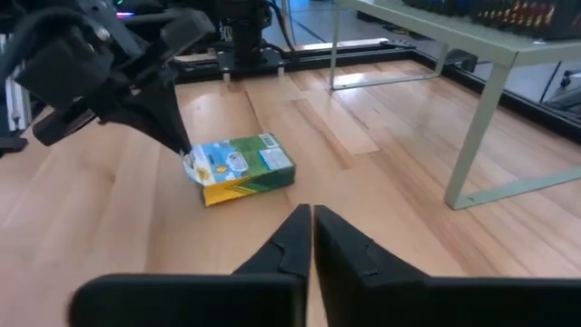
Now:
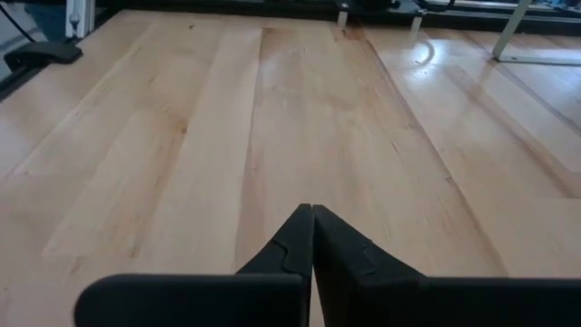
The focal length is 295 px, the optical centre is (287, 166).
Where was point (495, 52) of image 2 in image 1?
[331, 83]
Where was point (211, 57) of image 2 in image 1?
hidden
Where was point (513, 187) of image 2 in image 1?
[314, 171]
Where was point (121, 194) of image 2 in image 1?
[76, 224]
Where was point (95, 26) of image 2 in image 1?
[33, 118]
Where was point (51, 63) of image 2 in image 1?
[5, 153]
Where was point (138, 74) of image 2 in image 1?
[75, 149]
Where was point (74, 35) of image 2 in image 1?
[17, 128]
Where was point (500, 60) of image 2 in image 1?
[335, 88]
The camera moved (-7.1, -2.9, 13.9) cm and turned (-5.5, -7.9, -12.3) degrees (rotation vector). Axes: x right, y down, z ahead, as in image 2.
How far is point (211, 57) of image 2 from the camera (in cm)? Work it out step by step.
In image 1: hidden, so can't triangulate
Depth by eye ≈ 30.8 cm
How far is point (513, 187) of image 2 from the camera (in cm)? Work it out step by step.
In image 1: (314, 171)
Lens distortion: small
Corrected for the turn = (314, 171) rotated by (5.5, 7.9, 12.3) degrees = (357, 153)
Parallax in x = 357 - 513 = -156 px
Pixels from centre = 357 - 287 = 70 px
Depth = (focal length · move right - pixels from centre · move ahead) / parallax = (295 · (-7.1) - 70 · 13.9) / (-156) = (-2094.5 - 973) / (-156) = -3067.5 / (-156) = 19.7 cm
